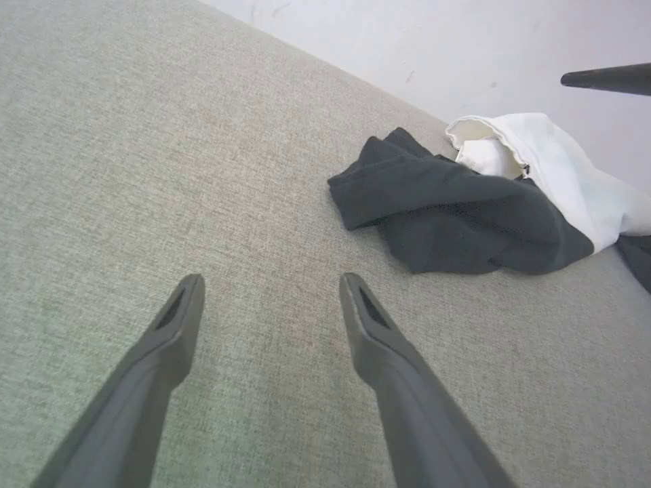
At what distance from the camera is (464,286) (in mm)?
195

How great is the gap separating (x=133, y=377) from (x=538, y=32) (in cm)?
63.8

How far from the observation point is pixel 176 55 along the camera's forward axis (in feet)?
0.699

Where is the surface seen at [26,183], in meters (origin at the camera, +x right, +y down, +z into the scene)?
(-0.119, -0.024, 0.117)

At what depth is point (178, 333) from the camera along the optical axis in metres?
0.076

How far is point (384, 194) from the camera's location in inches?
6.75

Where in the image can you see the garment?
(564, 176)

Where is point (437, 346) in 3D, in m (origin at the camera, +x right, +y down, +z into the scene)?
(0.052, 0.048, 0.166)

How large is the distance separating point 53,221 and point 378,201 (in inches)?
5.64

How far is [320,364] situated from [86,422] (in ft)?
0.304

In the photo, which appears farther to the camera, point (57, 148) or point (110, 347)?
point (57, 148)

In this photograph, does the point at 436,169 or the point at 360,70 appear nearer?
the point at 436,169

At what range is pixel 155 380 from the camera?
67mm

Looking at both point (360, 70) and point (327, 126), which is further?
point (360, 70)

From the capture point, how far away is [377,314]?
0.091m

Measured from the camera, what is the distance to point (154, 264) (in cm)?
12.5

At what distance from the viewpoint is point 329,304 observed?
15.1 cm

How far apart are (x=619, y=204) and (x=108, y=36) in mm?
415
